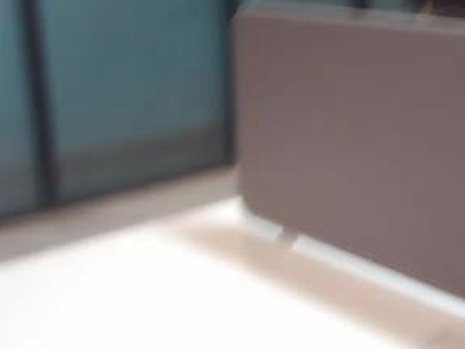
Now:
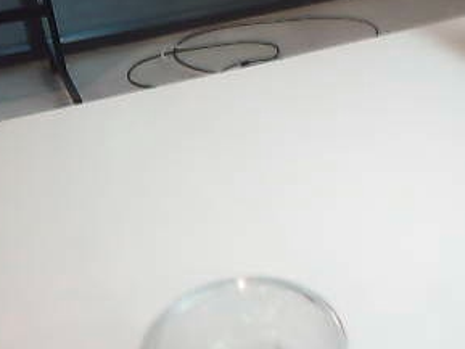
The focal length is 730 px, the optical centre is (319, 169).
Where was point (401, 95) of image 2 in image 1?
[133, 283]
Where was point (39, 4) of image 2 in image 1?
out of view
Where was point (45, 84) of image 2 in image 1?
out of view
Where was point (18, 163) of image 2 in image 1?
out of view
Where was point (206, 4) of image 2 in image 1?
out of view
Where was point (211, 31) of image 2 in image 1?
out of view
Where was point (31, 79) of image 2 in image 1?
out of view
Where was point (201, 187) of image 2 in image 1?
out of view
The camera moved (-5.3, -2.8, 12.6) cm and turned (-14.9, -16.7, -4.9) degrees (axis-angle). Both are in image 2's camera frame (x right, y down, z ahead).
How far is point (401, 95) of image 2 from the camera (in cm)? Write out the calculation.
Same point in image 1: (133, 283)
Lens distortion: small
Without the rotation = (133, 283) rotated by (14.9, 16.7, 4.9) degrees = (350, 84)
Parallax in x = 350 - 401 = -51 px
Pixels from centre = 350 - 319 = 31 px
Depth = (focal length * move right - pixels from centre * move ahead) / parallax = (730 * (-5.3) - 31 * 12.6) / (-51) = (-3869 - 390.6) / (-51) = -4259.6 / (-51) = 83.5 cm
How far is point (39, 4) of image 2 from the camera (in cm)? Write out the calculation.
Same point in image 1: out of view, so can't triangulate
Depth: about 245.8 cm
